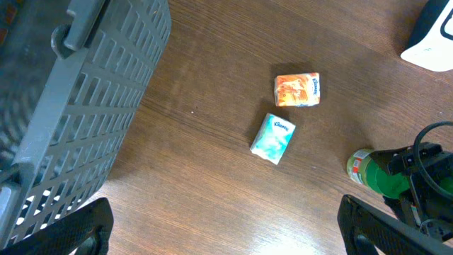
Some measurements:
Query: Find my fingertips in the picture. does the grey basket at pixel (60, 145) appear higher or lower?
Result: higher
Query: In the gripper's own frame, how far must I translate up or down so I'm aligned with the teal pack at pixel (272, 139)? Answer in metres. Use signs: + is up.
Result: -0.12
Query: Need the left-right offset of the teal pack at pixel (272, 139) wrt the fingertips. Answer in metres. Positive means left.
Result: -0.08
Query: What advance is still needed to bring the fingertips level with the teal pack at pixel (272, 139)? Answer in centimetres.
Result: 27
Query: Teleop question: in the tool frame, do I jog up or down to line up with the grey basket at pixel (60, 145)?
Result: down
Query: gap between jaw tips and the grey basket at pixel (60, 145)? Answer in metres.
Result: 0.18
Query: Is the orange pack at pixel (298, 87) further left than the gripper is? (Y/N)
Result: N
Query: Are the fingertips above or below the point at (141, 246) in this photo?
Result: above
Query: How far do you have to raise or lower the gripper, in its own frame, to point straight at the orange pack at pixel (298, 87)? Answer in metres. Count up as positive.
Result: -0.04
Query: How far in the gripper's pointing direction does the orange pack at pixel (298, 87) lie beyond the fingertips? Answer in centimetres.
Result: 32
